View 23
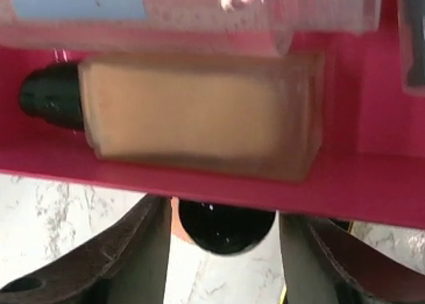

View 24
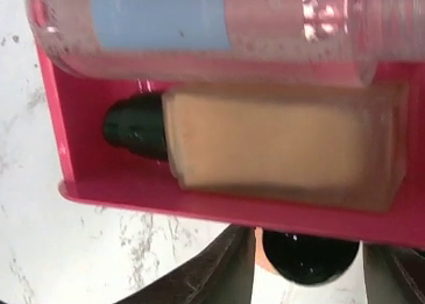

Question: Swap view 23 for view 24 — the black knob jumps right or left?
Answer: right

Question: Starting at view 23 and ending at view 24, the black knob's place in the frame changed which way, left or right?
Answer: right

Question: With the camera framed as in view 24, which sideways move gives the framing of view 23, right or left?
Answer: right

